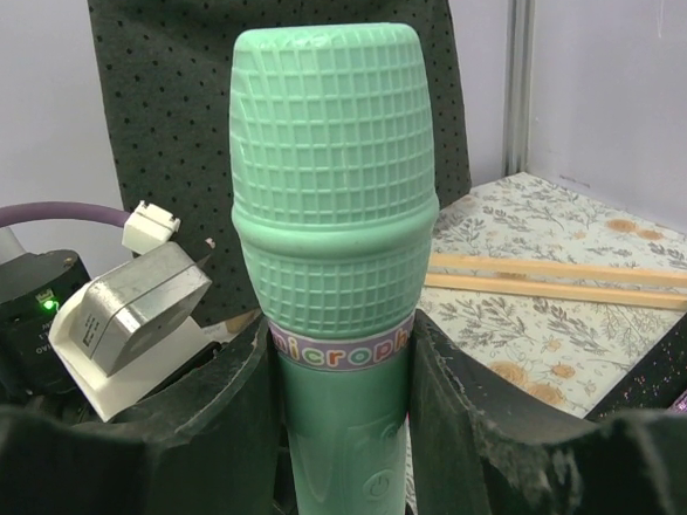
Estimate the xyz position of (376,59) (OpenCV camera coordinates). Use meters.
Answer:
(0.006, -0.033, 0.085)

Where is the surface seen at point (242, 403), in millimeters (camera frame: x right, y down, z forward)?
(-17, 25, 86)

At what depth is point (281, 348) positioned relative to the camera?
0.381 feet

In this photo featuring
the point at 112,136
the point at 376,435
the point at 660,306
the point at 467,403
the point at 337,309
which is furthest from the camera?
the point at 660,306

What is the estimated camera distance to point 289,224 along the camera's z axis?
9.5 cm

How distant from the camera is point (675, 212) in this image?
2.270 feet

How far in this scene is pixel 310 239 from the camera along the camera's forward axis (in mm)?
94

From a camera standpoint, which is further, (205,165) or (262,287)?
(205,165)

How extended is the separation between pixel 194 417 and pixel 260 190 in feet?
0.14

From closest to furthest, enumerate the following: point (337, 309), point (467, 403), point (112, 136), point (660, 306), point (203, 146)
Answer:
1. point (467, 403)
2. point (337, 309)
3. point (112, 136)
4. point (203, 146)
5. point (660, 306)

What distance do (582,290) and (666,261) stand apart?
5.78 inches

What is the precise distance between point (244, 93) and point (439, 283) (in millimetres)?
549

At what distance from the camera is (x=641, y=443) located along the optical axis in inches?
1.27

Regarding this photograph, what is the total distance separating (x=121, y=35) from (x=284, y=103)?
400 mm

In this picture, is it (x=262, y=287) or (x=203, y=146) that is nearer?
(x=262, y=287)

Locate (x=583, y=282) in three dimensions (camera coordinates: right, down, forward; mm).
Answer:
(274, 29, 575)

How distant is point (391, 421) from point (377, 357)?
2.2 centimetres

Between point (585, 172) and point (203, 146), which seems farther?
point (585, 172)

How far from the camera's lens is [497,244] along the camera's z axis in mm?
698

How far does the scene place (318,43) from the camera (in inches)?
3.26

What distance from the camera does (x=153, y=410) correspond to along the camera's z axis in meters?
0.08

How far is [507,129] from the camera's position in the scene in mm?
911
